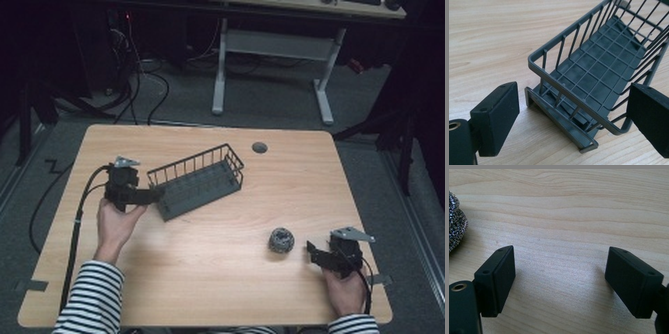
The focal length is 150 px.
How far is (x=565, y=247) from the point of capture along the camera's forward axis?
0.118 m

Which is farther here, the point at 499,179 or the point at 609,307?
the point at 499,179

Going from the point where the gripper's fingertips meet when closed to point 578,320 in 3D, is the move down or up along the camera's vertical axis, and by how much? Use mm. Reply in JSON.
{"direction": "down", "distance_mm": 36}

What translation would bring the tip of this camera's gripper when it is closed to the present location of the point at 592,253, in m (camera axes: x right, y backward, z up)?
(0.025, -0.004, 0.005)

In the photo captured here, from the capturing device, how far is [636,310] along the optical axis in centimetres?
7.1

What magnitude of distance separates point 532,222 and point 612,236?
68 millimetres

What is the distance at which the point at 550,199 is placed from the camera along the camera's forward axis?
142mm

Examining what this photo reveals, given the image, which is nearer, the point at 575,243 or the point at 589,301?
the point at 589,301

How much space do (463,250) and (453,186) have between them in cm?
8.0

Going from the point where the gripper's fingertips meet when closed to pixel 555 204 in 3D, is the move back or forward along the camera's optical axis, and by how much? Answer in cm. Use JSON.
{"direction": "forward", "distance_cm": 2.7}

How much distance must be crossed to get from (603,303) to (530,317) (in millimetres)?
48

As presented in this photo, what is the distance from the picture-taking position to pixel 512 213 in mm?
131

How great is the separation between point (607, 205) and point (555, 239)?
62 millimetres

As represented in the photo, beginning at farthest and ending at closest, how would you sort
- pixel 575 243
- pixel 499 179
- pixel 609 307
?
pixel 499 179
pixel 575 243
pixel 609 307

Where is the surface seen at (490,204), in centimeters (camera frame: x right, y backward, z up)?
(-6.4, -13.4, 4.4)

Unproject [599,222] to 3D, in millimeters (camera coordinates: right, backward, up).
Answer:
(35, -132, 25)

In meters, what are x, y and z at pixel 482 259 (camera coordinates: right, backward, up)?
(-0.057, -0.108, -0.006)

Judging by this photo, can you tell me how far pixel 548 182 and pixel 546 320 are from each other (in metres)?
0.129

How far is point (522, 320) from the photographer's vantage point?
3.57 inches

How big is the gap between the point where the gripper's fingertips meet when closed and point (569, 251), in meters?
0.010

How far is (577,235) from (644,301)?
7.0 centimetres

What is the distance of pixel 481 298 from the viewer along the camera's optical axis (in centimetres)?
6.2

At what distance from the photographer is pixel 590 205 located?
5.57 inches

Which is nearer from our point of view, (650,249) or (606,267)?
(606,267)

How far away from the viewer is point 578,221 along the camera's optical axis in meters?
0.131

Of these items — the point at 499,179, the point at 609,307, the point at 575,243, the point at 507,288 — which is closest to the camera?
the point at 507,288

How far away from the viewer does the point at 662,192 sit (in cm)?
15.7
